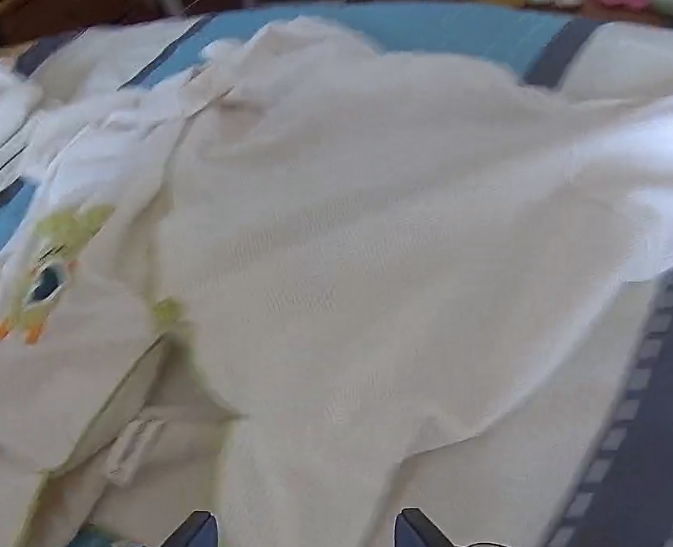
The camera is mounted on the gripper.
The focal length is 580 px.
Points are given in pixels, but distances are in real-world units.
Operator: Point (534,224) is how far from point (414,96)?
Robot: 15.5cm
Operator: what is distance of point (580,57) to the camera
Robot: 46.7cm
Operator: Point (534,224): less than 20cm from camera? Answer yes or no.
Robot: no
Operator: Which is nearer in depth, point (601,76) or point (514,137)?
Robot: point (514,137)
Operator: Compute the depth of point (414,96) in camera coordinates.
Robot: 42.6cm
